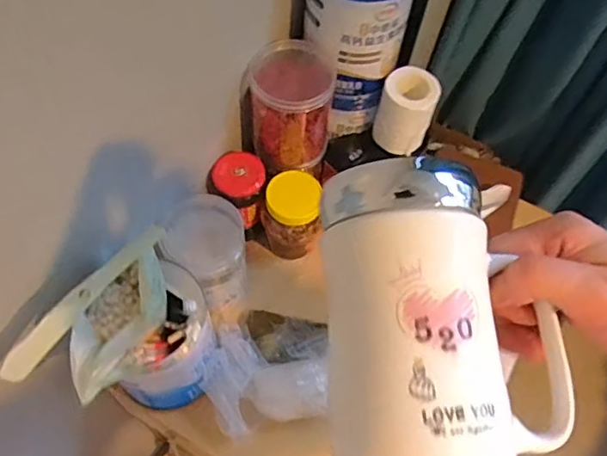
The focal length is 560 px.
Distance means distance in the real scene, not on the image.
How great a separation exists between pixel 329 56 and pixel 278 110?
0.09 m

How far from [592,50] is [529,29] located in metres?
0.10

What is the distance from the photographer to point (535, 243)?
0.847 feet

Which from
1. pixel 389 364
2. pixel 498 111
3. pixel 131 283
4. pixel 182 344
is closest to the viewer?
pixel 389 364

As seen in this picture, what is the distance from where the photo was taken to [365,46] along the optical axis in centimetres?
64.2

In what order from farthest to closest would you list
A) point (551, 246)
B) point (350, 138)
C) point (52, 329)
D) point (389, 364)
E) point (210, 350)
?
1. point (350, 138)
2. point (210, 350)
3. point (52, 329)
4. point (551, 246)
5. point (389, 364)

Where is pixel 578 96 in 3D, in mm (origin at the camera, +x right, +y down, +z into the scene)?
(451, -215, 926)

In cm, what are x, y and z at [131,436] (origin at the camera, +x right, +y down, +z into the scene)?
(-33.4, 40.4, 109.3)

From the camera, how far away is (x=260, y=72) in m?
0.66

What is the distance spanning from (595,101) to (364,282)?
0.84 meters

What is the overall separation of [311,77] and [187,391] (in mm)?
402

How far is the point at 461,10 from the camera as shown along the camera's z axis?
0.83m

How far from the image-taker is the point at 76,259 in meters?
0.55

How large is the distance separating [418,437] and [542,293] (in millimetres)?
84

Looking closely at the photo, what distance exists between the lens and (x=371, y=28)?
2.042 ft

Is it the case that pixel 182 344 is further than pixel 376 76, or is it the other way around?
pixel 376 76

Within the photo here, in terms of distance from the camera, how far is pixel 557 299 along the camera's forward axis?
0.24 metres

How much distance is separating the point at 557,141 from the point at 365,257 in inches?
35.60

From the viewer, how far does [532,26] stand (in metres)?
0.89

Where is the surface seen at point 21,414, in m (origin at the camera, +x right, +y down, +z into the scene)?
(-0.514, 0.340, 1.030)

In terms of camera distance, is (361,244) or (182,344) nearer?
(361,244)

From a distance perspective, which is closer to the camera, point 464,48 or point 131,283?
point 131,283

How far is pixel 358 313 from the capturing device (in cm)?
23.3
